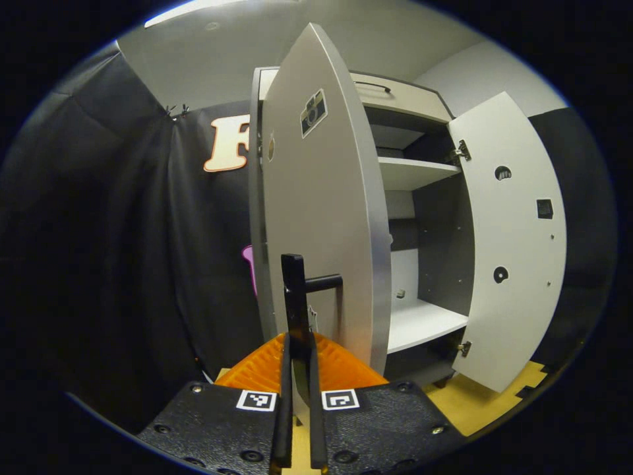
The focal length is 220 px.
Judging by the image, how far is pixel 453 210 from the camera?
0.286 m

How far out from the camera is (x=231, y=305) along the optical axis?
0.469 meters

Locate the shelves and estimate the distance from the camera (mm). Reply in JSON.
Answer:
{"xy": [412, 172], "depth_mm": 273}

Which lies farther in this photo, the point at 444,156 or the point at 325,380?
the point at 444,156

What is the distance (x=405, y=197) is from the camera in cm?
40.2

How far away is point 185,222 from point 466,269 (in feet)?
1.976

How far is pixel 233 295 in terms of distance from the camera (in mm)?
470

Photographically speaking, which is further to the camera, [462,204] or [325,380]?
[462,204]

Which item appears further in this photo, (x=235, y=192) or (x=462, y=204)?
(x=235, y=192)

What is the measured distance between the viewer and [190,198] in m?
0.459

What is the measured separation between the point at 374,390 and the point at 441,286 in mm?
335

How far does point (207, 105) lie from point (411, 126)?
578mm

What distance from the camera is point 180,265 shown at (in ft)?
1.496

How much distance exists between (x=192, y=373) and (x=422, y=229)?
2.396 feet

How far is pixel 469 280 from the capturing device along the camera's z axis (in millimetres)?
253

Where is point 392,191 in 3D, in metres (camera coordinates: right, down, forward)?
(0.155, -0.105, 0.399)

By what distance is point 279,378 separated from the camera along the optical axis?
0.080 m

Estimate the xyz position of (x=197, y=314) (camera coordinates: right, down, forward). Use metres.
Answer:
(-0.311, 0.231, 0.459)
